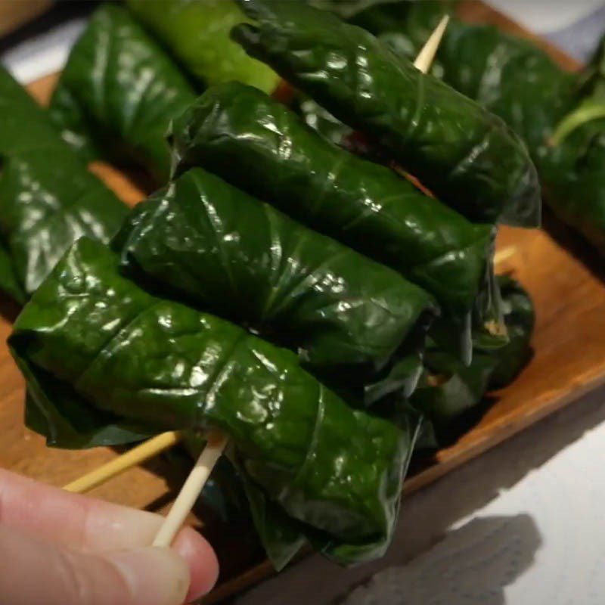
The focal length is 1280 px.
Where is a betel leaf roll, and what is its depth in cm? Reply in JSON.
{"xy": [215, 392], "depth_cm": 23.3}
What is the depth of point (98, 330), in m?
0.24
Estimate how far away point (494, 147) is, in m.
0.25
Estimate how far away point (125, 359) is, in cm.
23.6
